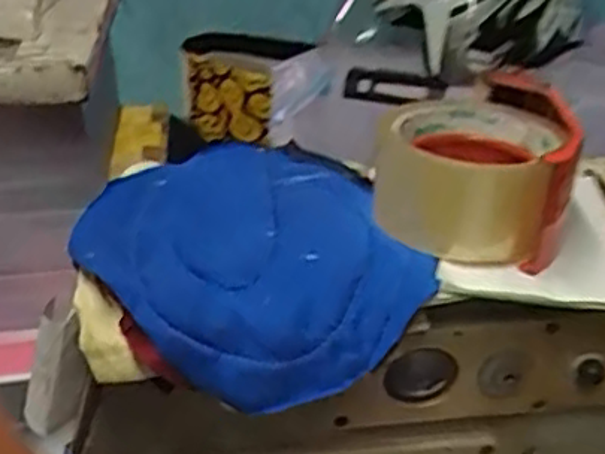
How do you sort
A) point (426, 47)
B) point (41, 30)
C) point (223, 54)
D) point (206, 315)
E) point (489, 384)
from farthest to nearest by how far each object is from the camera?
point (223, 54) → point (426, 47) → point (41, 30) → point (489, 384) → point (206, 315)

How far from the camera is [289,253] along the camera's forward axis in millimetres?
411

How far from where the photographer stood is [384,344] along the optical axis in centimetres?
38.1

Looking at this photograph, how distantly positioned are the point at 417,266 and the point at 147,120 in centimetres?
48.2

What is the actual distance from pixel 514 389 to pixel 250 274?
16.2cm

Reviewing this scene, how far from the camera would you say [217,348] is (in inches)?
14.99

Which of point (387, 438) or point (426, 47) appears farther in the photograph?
point (426, 47)

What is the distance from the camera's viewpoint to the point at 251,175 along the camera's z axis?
0.470 meters

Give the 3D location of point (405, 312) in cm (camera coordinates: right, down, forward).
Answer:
(4.7, 3.9, 38.2)

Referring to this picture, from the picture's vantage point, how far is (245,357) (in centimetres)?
38.0

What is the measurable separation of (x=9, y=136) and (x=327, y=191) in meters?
0.275

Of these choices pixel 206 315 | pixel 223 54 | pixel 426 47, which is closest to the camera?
pixel 206 315

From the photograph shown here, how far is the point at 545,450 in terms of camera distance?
496 millimetres

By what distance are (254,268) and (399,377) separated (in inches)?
4.03

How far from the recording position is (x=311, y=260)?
39.9cm

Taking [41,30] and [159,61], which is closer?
[41,30]

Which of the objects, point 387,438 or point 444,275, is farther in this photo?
point 387,438

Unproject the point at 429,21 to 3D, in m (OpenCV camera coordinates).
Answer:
(0.159, -0.257, 1.043)

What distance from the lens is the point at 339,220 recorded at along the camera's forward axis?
428 mm

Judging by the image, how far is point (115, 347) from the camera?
1.291 ft

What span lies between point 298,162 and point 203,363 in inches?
6.04

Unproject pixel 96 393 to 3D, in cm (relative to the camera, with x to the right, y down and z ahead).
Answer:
(-11.5, 9.3, 45.7)

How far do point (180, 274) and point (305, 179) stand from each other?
0.103 meters
